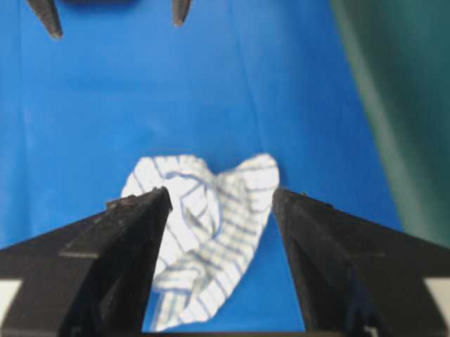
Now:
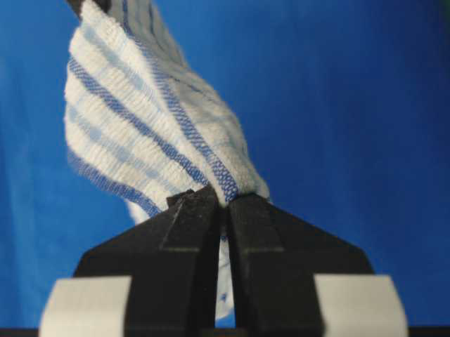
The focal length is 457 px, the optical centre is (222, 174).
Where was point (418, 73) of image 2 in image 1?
[341, 145]
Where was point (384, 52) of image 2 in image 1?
[317, 129]
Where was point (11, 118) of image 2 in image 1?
[34, 165]
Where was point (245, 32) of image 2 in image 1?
[215, 110]
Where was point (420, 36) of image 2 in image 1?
[343, 119]
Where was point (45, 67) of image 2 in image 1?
[63, 128]
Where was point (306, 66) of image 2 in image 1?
[260, 136]
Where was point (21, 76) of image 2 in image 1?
[44, 134]
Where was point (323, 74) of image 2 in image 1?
[271, 143]
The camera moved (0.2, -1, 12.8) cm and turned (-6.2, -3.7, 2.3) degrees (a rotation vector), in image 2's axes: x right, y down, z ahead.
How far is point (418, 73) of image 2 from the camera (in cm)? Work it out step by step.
Same point in image 1: (341, 145)
Lens distortion: small
Corrected for the turn = (341, 145) rotated by (6.2, 3.7, -2.3) degrees = (373, 88)
Disparity in x = 373 − 418 = -45 px
Pixels from centre = 373 − 222 = 151 px
Depth = (focal length × move right − pixels from centre × move ahead) / disparity = (457 × 0.2 − 151 × 12.8) / (-45) = (91.4 − 1932.8) / (-45) = -1841.4 / (-45) = 40.9 cm
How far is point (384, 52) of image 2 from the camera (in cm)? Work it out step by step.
Same point in image 1: (317, 129)
Lens distortion: small
Corrected for the turn = (317, 129) rotated by (6.2, 3.7, -2.3) degrees = (347, 73)
Disparity in x = 347 − 384 = -37 px
Pixels from centre = 347 − 222 = 125 px
Depth = (focal length × move right − pixels from centre × move ahead) / disparity = (457 × 0.2 − 125 × 12.8) / (-37) = (91.4 − 1600) / (-37) = -1508.6 / (-37) = 40.8 cm
